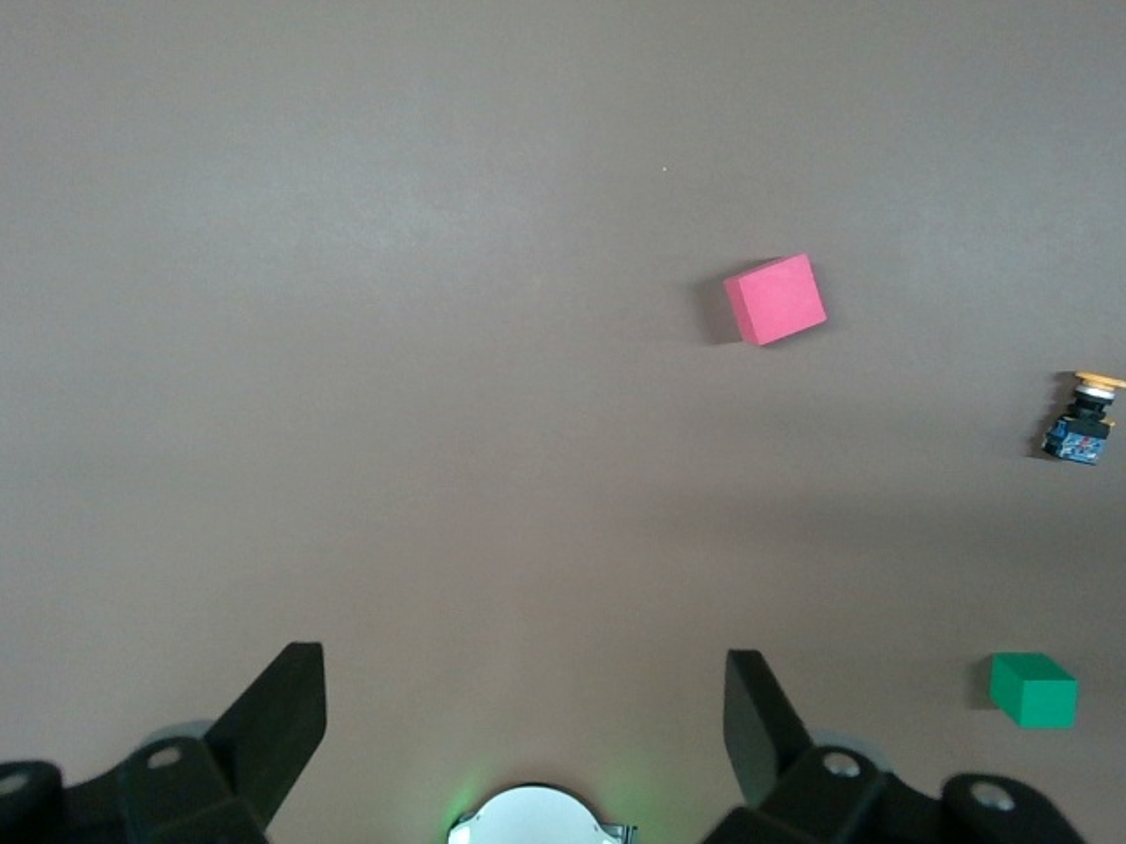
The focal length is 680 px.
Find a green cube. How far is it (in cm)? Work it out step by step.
Position in the image: (1033, 690)
Opposite edges: (1034, 653), (1034, 727)
Size in the image = 727 − 653 = 74 px
Real size ≈ 7.0 cm
Depth = focal length × real size ÷ size in the image = 680 × 7.0 ÷ 74 = 64.3 cm
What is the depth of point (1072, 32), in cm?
56.6
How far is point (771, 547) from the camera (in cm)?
66.6
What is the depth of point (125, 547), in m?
0.69
